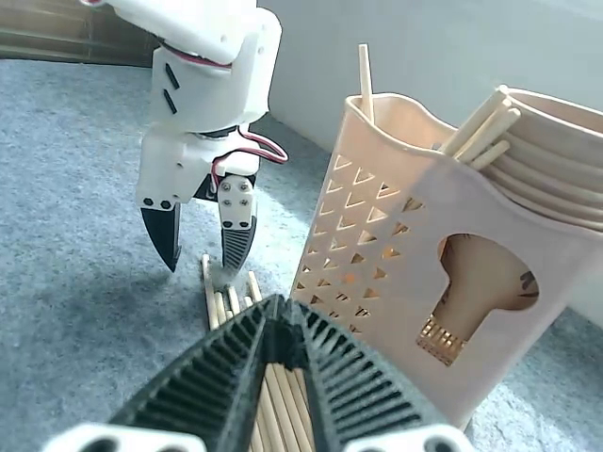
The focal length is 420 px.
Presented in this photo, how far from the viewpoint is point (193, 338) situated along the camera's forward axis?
267mm

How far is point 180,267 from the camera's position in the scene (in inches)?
12.43

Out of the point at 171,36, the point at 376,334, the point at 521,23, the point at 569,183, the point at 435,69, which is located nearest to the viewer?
the point at 569,183

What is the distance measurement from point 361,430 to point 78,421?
18.7 centimetres

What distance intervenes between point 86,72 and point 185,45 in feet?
1.540

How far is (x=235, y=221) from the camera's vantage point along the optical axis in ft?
0.864

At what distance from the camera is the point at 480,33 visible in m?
0.446

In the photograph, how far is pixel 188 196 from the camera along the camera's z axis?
25.0 cm

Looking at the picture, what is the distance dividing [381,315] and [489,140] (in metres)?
0.117

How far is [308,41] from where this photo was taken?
596mm

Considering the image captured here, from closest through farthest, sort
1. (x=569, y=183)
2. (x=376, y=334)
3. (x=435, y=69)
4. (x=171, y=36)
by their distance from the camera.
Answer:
(x=569, y=183) → (x=171, y=36) → (x=376, y=334) → (x=435, y=69)

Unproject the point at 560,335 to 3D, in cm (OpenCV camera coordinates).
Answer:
(22.4, 9.9, 38.7)

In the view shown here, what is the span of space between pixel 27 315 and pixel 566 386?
380 millimetres

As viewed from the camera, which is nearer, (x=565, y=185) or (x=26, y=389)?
(x=565, y=185)

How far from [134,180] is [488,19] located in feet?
1.271

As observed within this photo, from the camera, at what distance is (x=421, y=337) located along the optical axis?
23.9 centimetres

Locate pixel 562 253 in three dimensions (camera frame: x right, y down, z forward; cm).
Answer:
(10.5, 1.2, 18.0)

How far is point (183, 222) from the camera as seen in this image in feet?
1.194

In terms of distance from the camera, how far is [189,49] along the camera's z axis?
8.28 inches

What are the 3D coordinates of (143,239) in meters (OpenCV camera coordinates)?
(-0.132, 0.010, 0.331)

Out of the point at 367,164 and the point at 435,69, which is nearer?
the point at 367,164

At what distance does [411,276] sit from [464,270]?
28mm

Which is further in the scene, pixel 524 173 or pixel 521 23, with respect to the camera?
pixel 521 23
